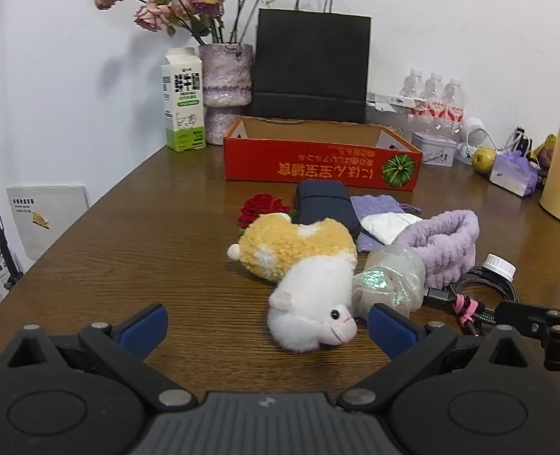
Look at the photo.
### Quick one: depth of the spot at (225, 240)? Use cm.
34.9 cm

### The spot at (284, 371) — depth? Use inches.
7.9 in

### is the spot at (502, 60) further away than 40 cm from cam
Yep

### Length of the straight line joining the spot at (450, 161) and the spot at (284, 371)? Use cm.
70.8 cm

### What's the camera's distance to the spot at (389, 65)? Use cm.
72.0 cm

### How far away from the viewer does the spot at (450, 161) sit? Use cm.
69.9 cm

